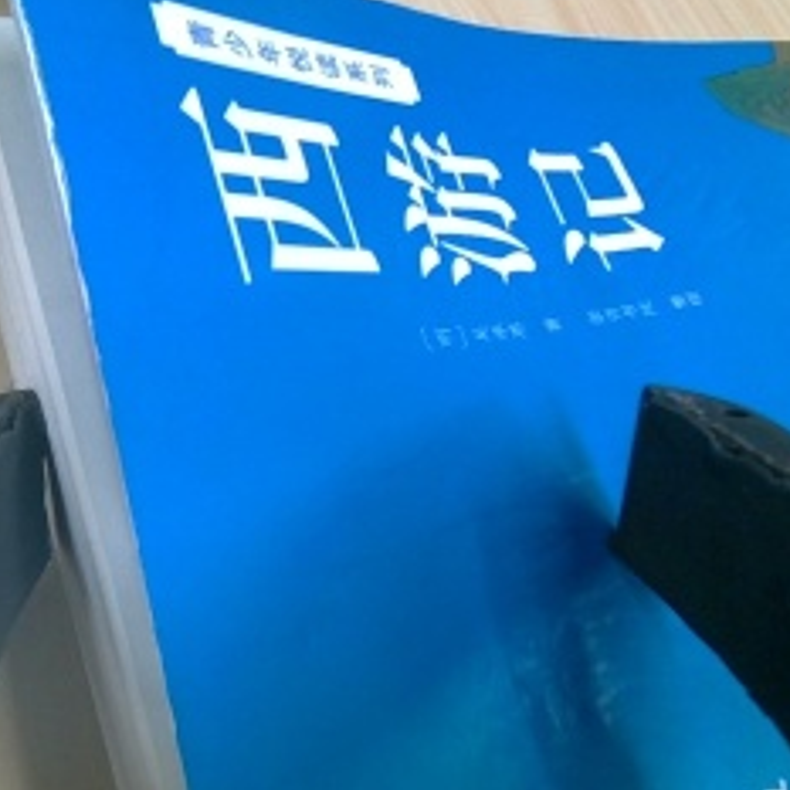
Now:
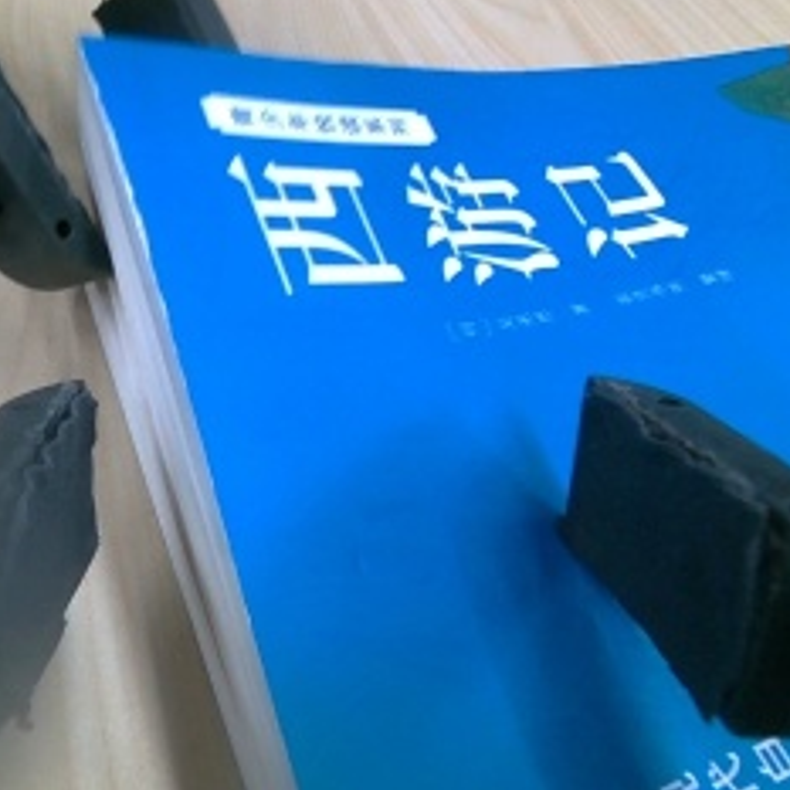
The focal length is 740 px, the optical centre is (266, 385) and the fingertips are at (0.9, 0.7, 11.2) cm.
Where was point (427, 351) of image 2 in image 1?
[398, 359]
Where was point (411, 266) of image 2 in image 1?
[387, 254]
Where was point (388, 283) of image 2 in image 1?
[360, 273]
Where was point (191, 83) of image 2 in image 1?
out of view
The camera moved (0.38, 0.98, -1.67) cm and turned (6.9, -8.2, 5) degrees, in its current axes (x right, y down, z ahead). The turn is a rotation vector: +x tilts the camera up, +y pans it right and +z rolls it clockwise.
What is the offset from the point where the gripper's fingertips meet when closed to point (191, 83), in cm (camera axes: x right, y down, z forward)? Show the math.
In image 1: out of view, so can't triangulate
Depth by eye: about 10.7 cm
Right of the camera = (x - centre x) * depth / focal length = (191 - 266) * 10.7 / 740 = -1.1 cm
Down from the camera = (y - centre y) * depth / focal length = (83 - 385) * 10.7 / 740 = -4.4 cm
From the fingertips = (right, down, depth) - fingertips = (-1.1, -4.4, 10.7) - (0.9, 0.7, 11.2) = (-2.0, -5.1, -0.5) cm
Is that point where the fingertips would close? no
